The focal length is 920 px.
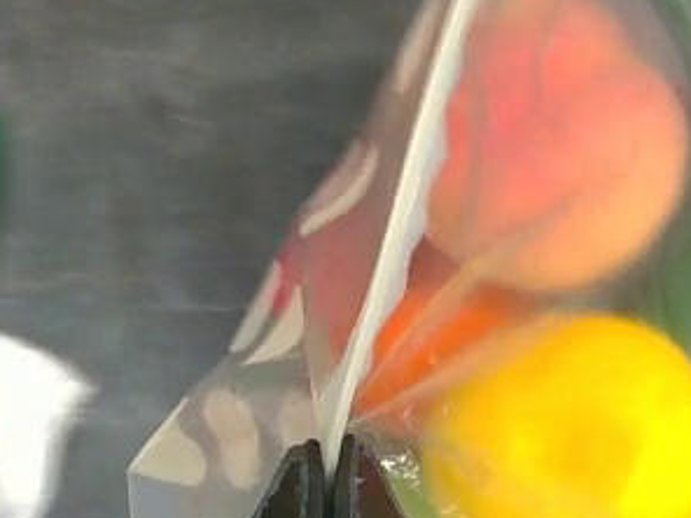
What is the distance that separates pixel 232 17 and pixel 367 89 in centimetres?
6.1

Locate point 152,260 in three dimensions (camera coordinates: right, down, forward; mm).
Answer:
(-77, 1, 367)

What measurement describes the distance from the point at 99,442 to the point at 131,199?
3.87 inches

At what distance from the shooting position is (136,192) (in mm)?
370

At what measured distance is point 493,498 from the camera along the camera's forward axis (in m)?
0.221

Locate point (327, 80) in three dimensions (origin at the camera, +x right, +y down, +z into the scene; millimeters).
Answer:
(-7, -69, 368)

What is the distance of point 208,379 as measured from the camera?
361 mm

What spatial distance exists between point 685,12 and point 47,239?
0.866 ft

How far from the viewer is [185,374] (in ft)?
1.189

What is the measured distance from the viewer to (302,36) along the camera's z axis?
14.56 inches

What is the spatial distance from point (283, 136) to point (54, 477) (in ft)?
0.540

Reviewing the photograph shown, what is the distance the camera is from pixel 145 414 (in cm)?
36.2

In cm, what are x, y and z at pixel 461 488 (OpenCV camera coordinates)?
(2.9, 5.7, 22.3)

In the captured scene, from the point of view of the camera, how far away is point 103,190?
1.217 ft

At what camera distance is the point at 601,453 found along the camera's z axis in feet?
0.713

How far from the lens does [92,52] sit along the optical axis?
37.6cm

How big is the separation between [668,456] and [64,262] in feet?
0.817
